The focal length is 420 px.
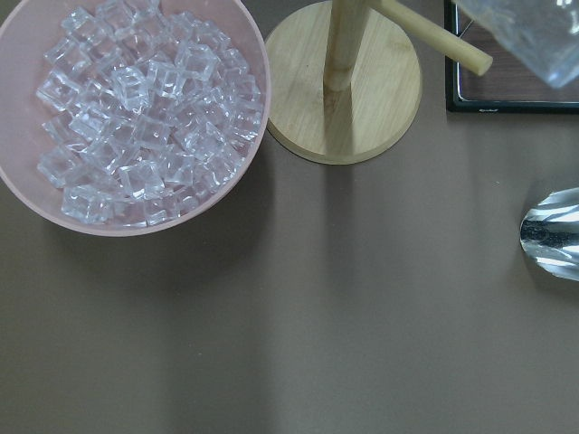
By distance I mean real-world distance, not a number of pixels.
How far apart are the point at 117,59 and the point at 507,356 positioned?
0.405 meters

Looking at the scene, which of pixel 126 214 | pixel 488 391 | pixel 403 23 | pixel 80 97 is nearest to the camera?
pixel 403 23

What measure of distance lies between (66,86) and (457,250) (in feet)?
1.151

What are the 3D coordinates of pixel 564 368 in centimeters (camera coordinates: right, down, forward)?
(23.3, 13.0, 35.3)

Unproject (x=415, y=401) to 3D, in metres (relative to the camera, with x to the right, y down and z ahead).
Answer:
(0.105, 0.157, 0.351)

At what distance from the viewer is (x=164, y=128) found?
33.5 centimetres

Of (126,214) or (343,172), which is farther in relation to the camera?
(343,172)

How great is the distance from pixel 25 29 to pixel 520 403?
1.591ft

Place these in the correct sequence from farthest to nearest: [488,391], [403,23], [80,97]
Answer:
[488,391], [80,97], [403,23]

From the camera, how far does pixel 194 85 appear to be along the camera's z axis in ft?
1.070

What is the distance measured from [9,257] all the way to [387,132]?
0.351 metres

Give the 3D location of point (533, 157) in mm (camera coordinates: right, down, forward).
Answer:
(217, -52, 374)

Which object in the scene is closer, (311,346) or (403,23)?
(403,23)

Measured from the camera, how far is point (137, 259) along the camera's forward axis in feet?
1.205

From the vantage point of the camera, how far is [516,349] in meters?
0.355

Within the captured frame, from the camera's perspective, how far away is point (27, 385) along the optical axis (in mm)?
355

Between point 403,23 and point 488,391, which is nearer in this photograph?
point 403,23

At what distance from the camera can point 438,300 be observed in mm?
361

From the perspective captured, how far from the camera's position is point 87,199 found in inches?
11.59

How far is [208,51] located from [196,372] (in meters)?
0.261

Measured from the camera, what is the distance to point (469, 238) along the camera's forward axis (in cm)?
36.7

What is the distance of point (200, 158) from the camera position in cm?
30.8

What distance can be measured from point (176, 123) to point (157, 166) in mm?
43
